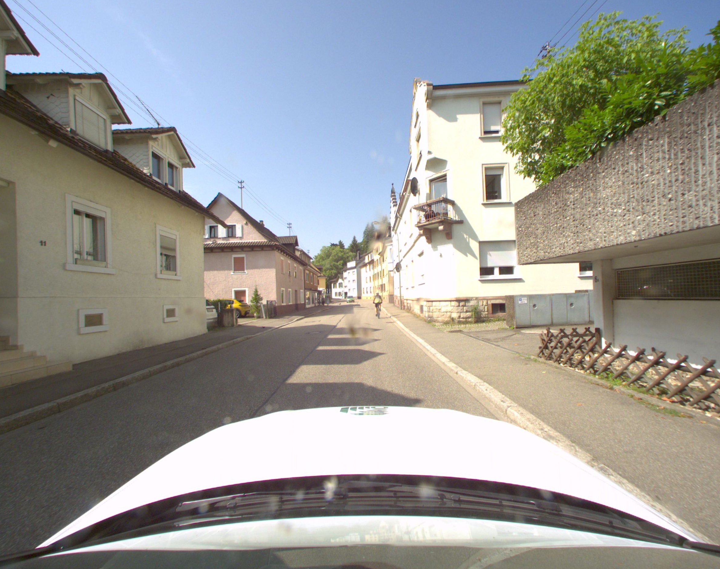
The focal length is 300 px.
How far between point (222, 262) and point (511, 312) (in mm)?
20993

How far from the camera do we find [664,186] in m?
3.24

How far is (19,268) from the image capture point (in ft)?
20.3

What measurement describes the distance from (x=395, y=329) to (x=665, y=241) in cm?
981

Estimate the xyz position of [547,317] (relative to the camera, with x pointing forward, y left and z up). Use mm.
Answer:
(10577, -6728, -1182)

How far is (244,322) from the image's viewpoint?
17998 mm

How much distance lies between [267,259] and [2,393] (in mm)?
19266

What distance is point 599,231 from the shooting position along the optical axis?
416 cm

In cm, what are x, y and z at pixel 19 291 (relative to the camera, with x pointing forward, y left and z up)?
(619, 712, -16)

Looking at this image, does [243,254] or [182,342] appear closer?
[182,342]

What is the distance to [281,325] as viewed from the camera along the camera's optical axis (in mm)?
17421

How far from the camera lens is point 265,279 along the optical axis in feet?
77.9

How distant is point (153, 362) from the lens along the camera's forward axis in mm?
7390

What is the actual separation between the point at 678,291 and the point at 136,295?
1296cm

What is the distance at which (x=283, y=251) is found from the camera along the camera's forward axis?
2543 cm

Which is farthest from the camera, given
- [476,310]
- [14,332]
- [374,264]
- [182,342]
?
[374,264]

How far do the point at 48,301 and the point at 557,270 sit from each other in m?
17.7

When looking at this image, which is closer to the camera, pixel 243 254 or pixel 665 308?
pixel 665 308

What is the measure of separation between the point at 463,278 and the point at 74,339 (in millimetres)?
13681

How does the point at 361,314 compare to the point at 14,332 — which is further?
the point at 361,314

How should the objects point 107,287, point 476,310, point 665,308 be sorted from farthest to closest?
point 476,310, point 107,287, point 665,308

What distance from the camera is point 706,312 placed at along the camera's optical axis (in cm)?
436

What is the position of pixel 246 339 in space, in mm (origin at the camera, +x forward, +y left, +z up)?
(12123, 4677, -2269)
